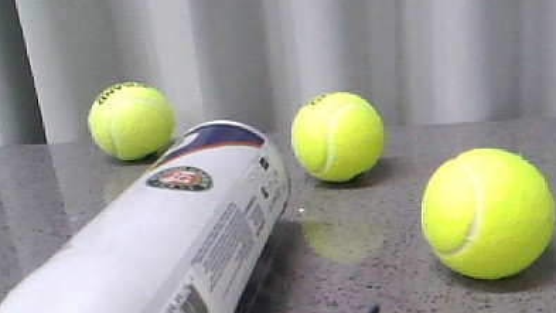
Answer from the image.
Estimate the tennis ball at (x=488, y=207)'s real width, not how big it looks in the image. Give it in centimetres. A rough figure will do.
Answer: 7 centimetres
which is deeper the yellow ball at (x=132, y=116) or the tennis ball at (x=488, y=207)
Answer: the yellow ball
